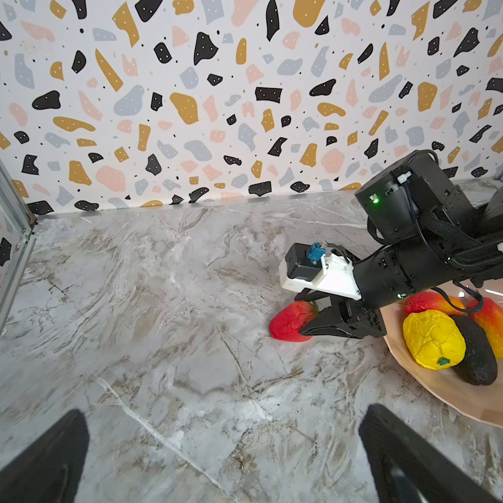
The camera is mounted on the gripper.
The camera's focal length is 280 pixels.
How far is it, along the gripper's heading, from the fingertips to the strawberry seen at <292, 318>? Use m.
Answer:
The gripper's remaining advance to be level with the strawberry seen at <292, 318> is 0.265 meters.
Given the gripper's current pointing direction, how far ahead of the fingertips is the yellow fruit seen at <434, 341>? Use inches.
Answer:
Depth-wise, along the approach, the yellow fruit seen at <434, 341> lies in front of the fingers by 8.5 inches.
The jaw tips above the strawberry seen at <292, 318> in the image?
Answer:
No.
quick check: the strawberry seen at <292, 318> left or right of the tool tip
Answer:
Relative to the end effector, the strawberry seen at <292, 318> falls on the right.
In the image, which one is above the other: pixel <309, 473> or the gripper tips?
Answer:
The gripper tips appear above pixel <309, 473> in the image.
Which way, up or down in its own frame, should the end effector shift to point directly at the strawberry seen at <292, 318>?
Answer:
In the end effector's frame, pointing straight at the strawberry seen at <292, 318> requires the gripper to move down.
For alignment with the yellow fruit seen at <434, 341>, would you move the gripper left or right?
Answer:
With the gripper as reference, the yellow fruit seen at <434, 341> sits to the right.
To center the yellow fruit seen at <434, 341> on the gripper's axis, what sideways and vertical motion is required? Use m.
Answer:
Aligning the claw with the yellow fruit seen at <434, 341> in the gripper frame takes 0.274 meters to the right and 0.157 meters down.
